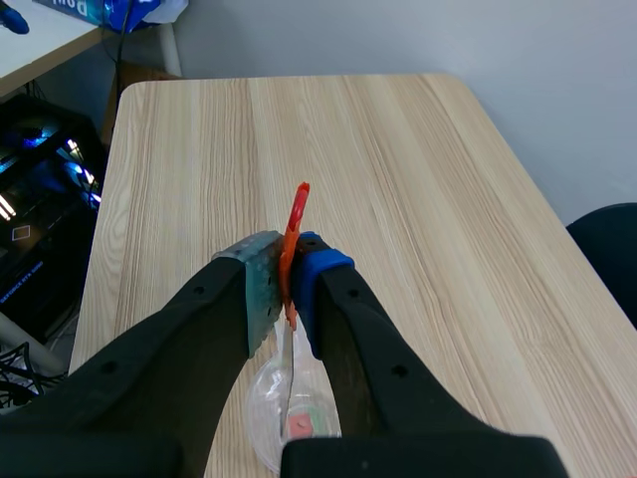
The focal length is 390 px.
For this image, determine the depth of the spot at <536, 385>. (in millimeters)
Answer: 386 mm.
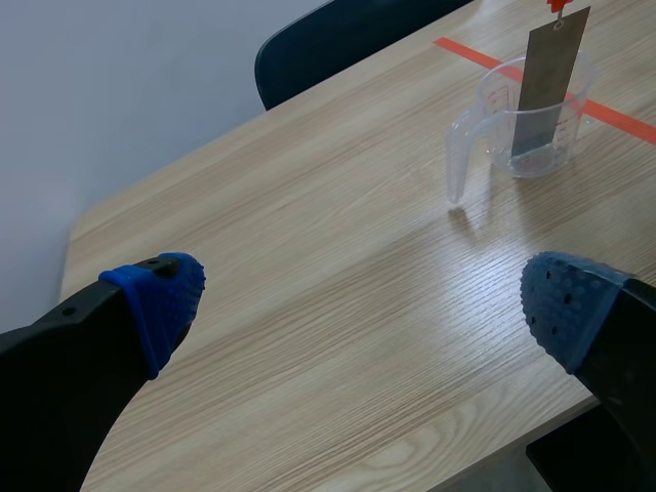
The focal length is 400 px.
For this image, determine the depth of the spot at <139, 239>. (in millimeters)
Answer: 548 mm.
